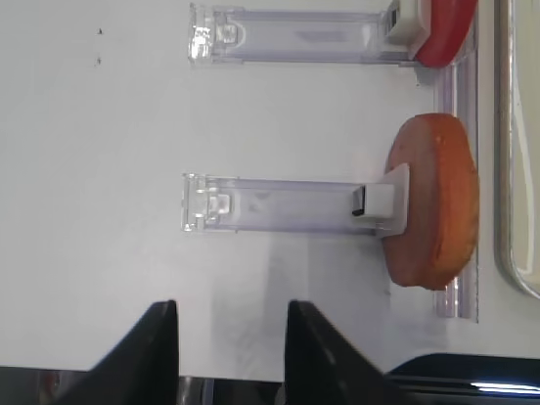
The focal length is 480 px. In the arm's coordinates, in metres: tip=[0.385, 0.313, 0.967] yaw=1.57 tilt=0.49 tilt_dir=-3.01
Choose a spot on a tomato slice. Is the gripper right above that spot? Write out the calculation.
Tomato slice: pixel (452, 11)
Where the gripper would land: (247, 286)
Error right in the picture ≈ 0.108 m
Error up in the picture ≈ 0.144 m
Picture right, in the arm's axes = (cos(yaw), sin(yaw)) = (cos(1.57), sin(1.57)) = (0.001, 1.000)
Picture up, in the arm's axes = (-sin(yaw), cos(yaw)) = (-1.000, 0.001)
Move = error right × picture right + error up × picture up = 0.108 × (0.001, 1.000) + 0.144 × (-1.000, 0.001) = (-0.144, 0.108) m
Target = tip + move = (0.385, 0.313) + (-0.144, 0.108) = (0.241, 0.421) m
Distance to move = √((-0.144)² + 0.108²) = 0.180 m
Lined up (within 0.02 m)? 0.180 ≥ 0.02, so no
